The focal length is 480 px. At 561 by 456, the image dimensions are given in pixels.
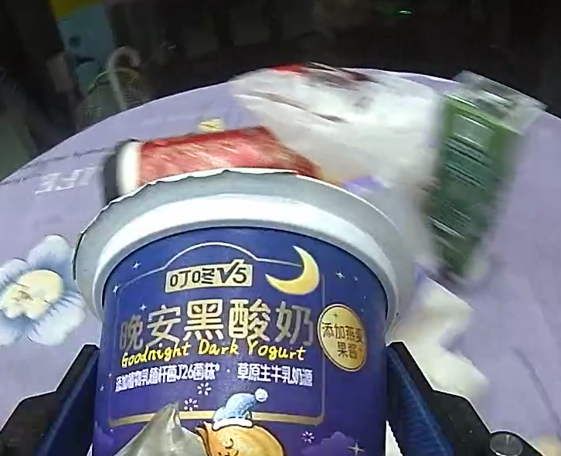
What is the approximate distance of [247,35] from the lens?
148.6 cm

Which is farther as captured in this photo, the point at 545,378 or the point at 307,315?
the point at 545,378

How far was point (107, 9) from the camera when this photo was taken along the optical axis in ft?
4.308

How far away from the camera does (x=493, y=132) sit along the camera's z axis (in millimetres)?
221

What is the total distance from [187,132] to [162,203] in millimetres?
482

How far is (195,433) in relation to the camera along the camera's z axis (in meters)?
0.077

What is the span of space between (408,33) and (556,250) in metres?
1.437

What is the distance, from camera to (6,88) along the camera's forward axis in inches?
35.46

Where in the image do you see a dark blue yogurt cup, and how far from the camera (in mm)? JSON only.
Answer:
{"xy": [239, 370], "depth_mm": 84}

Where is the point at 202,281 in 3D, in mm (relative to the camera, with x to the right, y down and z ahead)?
(-15, 11, 92)

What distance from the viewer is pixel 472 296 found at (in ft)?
0.997

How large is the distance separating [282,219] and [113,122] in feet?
1.976

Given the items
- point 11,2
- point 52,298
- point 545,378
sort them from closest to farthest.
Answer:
point 545,378
point 52,298
point 11,2

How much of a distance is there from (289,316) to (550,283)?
0.925 feet

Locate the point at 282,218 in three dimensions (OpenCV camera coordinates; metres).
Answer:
(0.000, -0.002, 0.099)

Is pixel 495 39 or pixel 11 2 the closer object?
pixel 11 2

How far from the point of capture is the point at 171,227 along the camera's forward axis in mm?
99

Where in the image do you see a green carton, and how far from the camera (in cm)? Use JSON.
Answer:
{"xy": [474, 170], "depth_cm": 24.0}

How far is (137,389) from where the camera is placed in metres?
0.085
